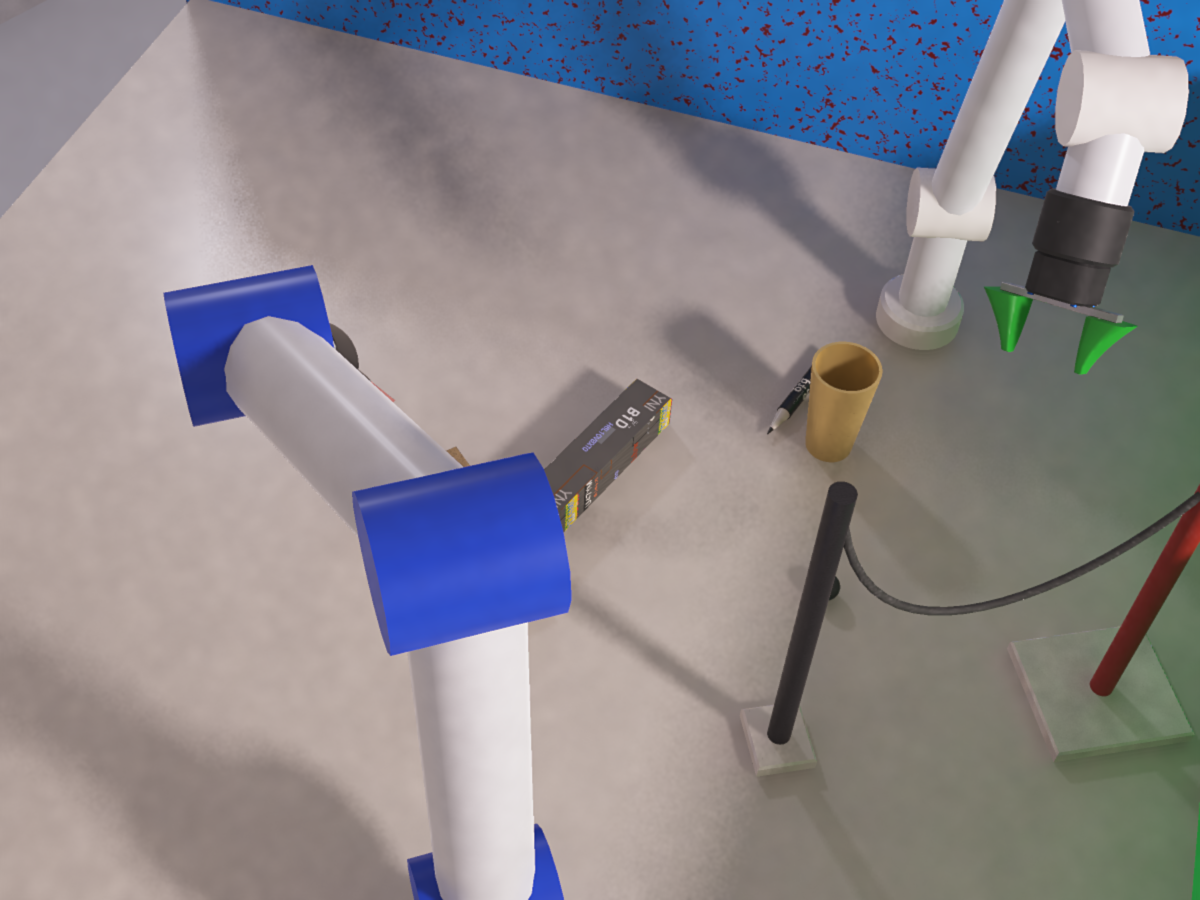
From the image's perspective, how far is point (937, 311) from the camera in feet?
5.253

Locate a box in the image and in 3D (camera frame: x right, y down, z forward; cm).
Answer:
(606, 448), at (0.6, -0.1, 146.9)

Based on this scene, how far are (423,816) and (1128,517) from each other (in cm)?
73.6

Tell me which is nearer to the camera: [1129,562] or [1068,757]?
[1068,757]

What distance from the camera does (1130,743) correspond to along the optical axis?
131.7 centimetres

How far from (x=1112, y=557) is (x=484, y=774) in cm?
54.9

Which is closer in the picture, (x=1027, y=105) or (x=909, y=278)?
(x=909, y=278)

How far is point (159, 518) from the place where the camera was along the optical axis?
1444 mm

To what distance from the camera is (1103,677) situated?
1.326 meters

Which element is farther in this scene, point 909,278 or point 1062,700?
point 909,278

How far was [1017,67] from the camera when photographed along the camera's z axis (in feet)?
4.190

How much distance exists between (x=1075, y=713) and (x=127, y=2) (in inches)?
111.60

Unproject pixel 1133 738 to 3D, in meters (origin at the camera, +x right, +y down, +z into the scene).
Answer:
(0.458, 0.248, 1.319)

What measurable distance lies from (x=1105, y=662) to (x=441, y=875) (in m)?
0.626

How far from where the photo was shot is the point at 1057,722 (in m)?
1.326

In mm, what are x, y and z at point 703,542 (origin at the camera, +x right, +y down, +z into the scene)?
(98, 87, 1451)

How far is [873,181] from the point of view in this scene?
179.1 centimetres

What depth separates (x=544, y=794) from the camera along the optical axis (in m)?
1.280
